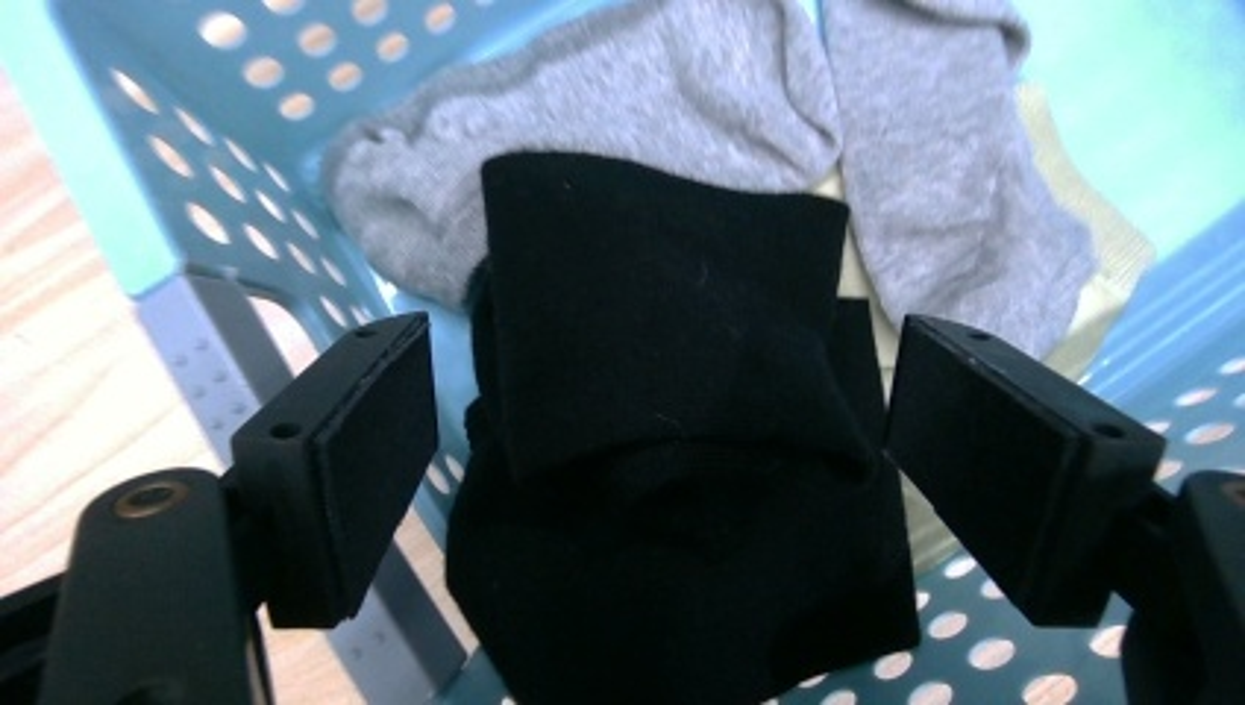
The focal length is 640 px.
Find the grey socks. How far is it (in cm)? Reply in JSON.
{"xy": [823, 139], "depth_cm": 17.9}
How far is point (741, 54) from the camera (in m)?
0.185
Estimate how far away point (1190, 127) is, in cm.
19.3
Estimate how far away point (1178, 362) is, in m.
0.181
